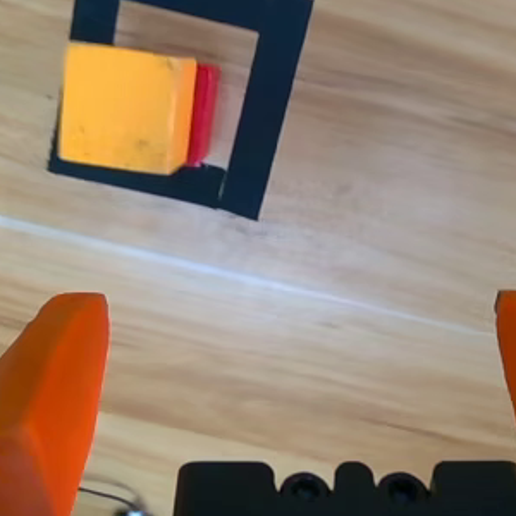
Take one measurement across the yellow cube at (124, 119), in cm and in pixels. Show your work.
Physical size: about 3.9 cm
Opposite edges: (118, 167), (133, 51)
Apparent size = sqrt((133 - 118)^2 + (167 - 51)^2) = 117 px
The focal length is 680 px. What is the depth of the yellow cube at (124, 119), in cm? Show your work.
Distance from the camera = focal length * physical size / apparent size = 680 * 3.9 / 117 = 22.7 cm
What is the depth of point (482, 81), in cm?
30.3
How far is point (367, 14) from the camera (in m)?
0.295
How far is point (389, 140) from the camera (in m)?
0.311
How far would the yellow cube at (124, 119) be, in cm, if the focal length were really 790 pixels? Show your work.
Distance from the camera = focal length * physical size / apparent size = 790 * 3.9 / 117 = 26.3 cm
